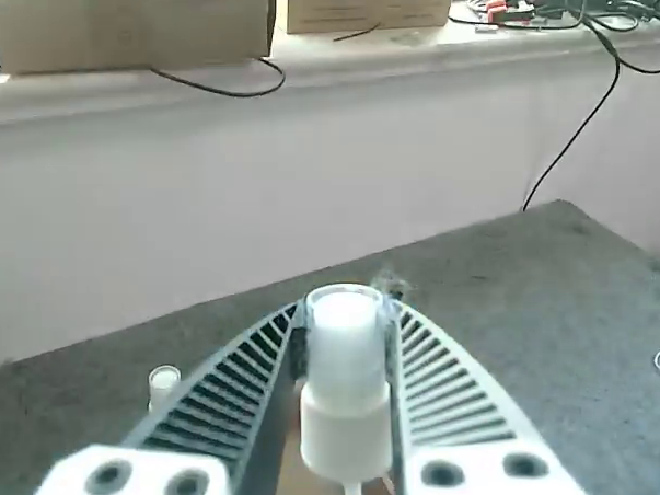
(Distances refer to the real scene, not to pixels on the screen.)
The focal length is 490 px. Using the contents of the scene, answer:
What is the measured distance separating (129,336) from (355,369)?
442 millimetres

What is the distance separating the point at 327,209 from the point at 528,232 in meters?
0.31

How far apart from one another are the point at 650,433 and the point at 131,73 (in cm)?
51.7

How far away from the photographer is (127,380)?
465 mm

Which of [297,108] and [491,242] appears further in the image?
[491,242]

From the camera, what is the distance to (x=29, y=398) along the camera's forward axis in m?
0.45

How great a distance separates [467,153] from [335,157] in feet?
0.63

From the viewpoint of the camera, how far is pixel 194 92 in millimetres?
391

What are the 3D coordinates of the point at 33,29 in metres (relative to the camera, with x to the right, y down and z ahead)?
(-0.189, -0.139, 0.313)

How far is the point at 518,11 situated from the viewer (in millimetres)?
541

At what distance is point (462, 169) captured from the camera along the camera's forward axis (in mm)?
629

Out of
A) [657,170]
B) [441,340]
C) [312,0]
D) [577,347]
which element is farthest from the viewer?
[657,170]

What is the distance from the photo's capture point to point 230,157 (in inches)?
18.51

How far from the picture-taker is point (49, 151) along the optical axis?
39.3 centimetres

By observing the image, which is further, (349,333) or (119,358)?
(119,358)

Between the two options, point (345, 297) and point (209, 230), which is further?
point (209, 230)

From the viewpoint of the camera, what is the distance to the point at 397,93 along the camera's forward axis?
0.52m

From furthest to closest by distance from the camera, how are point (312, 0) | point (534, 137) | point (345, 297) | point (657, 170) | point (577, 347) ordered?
point (657, 170), point (534, 137), point (577, 347), point (312, 0), point (345, 297)

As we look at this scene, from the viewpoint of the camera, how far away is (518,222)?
718 mm

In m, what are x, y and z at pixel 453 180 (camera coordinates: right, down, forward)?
(0.158, -0.086, 0.632)

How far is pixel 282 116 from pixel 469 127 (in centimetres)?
24.7

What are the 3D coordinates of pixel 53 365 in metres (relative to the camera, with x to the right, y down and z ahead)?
(-0.265, 0.113, 0.478)

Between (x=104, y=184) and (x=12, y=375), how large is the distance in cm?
20.6
